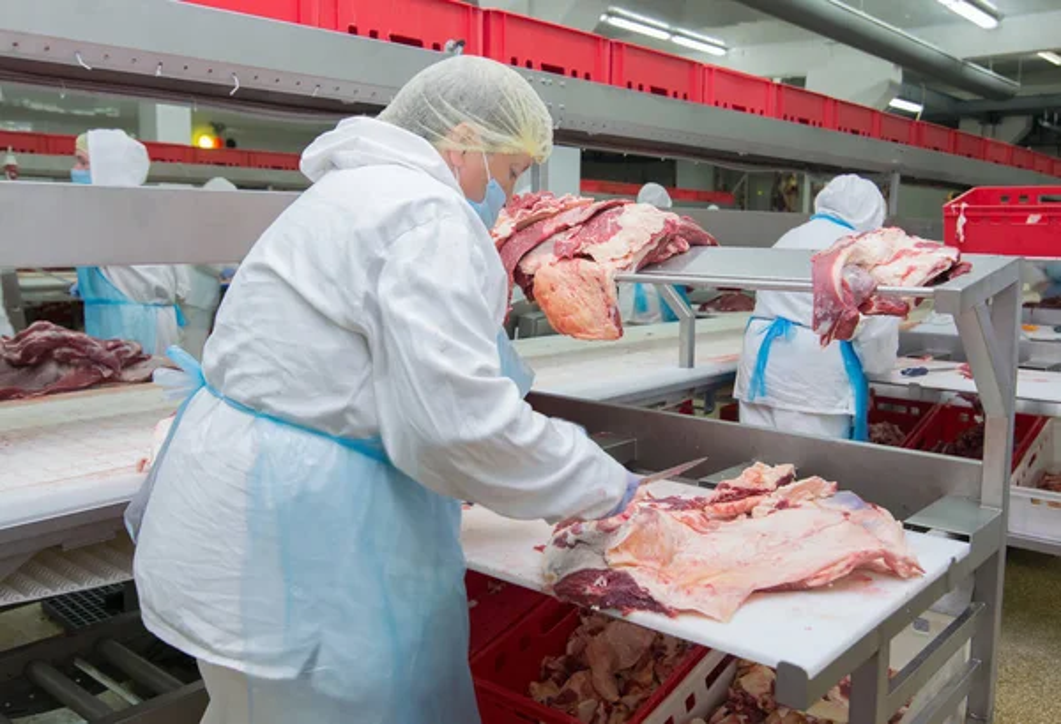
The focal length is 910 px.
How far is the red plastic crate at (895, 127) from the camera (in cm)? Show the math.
Edge pixels: (878, 125), (911, 131)
Actual size ≈ 21.2 cm
Size in pixels = √((911 - 878)² + (131 - 125)²) = 34 px
Depth = focal length · actual size / size in pixels = 910 · 21.2 / 34 = 567.4 cm
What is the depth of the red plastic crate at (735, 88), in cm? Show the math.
Edge pixels: (704, 84), (776, 98)
Actual size ≈ 33.8 cm
Size in pixels = √((776 - 704)² + (98 - 84)²) = 73 px
Depth = focal length · actual size / size in pixels = 910 · 33.8 / 73 = 421.3 cm
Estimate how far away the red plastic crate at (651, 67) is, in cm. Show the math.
Edge pixels: (611, 62), (703, 81)
Actual size ≈ 37.8 cm
Size in pixels = √((703 - 611)² + (81 - 62)²) = 94 px
Depth = focal length · actual size / size in pixels = 910 · 37.8 / 94 = 365.9 cm
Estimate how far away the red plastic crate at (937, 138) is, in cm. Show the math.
Edge pixels: (914, 132), (956, 141)
Actual size ≈ 29.5 cm
Size in pixels = √((956 - 914)² + (141 - 132)²) = 43 px
Depth = focal length · actual size / size in pixels = 910 · 29.5 / 43 = 624.3 cm
